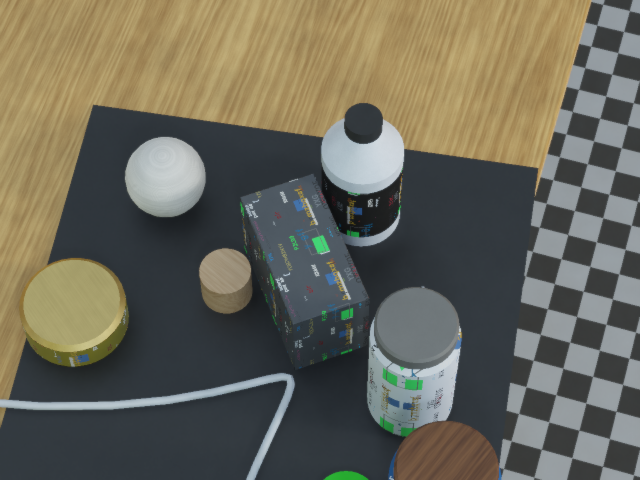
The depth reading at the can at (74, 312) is 1.4 meters.
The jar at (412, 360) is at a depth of 1.3 meters.
